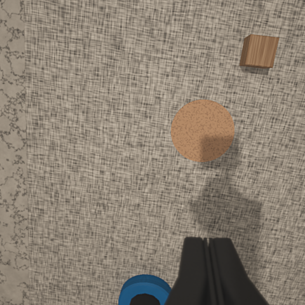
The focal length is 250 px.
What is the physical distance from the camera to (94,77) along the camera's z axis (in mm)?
324

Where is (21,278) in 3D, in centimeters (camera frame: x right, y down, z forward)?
(-70.7, 68.4, 139.6)

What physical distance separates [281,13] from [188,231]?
31.5 cm

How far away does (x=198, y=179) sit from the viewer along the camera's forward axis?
349 mm

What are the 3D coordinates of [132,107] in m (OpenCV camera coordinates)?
(-0.026, -0.059, 0.330)

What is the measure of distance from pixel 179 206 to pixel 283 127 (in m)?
0.183

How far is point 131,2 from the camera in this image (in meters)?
0.293

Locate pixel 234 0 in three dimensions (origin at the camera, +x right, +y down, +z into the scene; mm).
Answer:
(96, -176, 279)

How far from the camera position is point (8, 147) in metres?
1.172

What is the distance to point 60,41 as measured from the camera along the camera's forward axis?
1.039ft

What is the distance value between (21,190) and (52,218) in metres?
0.960

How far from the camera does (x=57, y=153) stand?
36.2 centimetres

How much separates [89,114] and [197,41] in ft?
0.553

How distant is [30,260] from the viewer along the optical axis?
16.74 inches

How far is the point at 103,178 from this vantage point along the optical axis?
1.198 ft

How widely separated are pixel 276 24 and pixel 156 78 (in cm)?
15.7

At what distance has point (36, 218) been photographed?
15.71 inches

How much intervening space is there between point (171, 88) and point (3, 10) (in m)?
1.021
